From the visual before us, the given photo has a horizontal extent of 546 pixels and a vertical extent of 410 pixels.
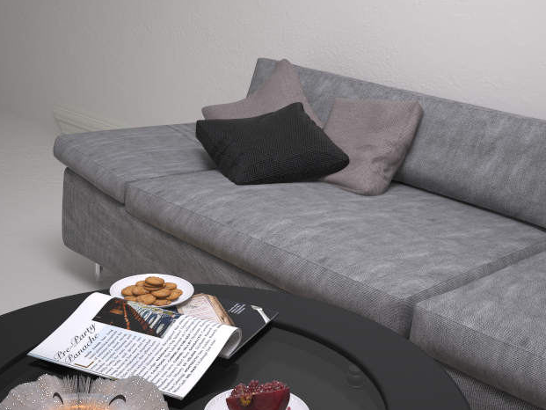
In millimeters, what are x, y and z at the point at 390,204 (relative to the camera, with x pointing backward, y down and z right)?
(-2404, -1, 366)

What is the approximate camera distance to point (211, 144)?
2.62 meters

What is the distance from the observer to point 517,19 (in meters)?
2.66

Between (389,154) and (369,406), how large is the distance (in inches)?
53.0

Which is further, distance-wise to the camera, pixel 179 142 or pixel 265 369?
pixel 179 142

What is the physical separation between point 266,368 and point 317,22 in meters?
2.21

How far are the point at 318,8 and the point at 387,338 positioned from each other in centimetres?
210

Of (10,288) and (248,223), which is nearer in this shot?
(248,223)

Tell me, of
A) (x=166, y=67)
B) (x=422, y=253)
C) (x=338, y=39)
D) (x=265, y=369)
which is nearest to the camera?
(x=265, y=369)

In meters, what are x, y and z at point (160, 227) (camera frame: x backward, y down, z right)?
(-2.39, 0.07, -0.33)

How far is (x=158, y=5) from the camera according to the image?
412 cm

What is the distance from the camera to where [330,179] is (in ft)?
8.38

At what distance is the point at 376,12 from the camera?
311 cm

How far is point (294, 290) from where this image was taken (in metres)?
2.01

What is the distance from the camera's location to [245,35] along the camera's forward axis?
368cm

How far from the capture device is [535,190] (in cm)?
231

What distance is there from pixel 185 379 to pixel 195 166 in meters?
1.44

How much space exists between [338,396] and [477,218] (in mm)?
1172

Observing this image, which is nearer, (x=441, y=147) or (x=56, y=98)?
(x=441, y=147)

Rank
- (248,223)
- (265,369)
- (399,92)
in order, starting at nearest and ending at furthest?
(265,369)
(248,223)
(399,92)

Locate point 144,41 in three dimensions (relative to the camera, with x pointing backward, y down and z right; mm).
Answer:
(-4255, -878, -686)

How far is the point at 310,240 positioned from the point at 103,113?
2.87m

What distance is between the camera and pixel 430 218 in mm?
2304
